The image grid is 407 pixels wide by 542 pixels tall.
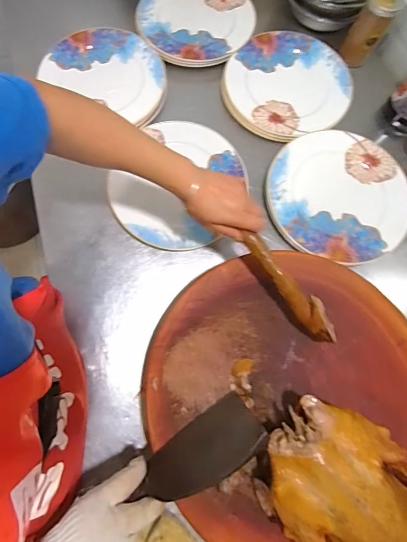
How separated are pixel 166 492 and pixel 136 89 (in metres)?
0.660

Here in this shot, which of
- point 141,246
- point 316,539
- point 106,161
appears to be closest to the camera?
point 106,161

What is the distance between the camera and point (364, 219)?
2.166 feet

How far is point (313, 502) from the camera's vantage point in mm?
434

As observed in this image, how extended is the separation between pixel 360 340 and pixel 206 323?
22.6 cm

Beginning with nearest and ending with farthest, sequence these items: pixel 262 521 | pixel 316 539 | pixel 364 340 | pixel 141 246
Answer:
pixel 316 539 → pixel 262 521 → pixel 364 340 → pixel 141 246

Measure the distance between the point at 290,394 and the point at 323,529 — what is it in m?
0.146

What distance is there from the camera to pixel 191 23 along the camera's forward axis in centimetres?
69.3

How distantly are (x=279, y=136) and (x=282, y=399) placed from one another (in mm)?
460

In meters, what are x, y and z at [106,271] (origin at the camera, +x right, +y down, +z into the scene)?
(-0.178, -0.007, 0.624)

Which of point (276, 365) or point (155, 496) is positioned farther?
point (276, 365)

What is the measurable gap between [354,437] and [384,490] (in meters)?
0.052

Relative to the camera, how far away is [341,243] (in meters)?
0.651

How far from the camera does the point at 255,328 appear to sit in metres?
0.559

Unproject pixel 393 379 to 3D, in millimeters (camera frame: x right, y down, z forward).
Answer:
(254, 138, 553)

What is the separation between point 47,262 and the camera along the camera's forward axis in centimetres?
61.1

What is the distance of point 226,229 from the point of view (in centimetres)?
49.0

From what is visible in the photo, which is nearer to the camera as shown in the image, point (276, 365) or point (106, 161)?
point (106, 161)

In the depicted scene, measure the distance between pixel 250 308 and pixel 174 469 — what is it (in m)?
0.231

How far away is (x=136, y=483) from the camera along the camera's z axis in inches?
18.51

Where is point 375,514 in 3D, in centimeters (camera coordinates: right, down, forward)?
(16.8, 23.7, 43.0)

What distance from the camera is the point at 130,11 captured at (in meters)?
0.763
